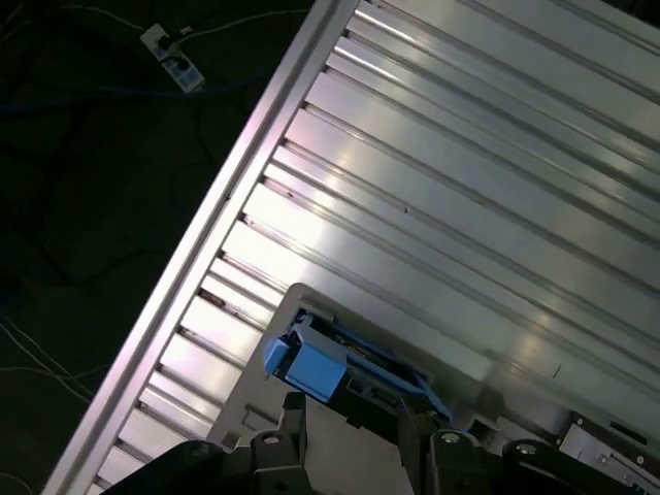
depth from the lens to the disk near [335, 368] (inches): 8.4
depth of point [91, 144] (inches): 48.3
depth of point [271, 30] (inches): 48.7
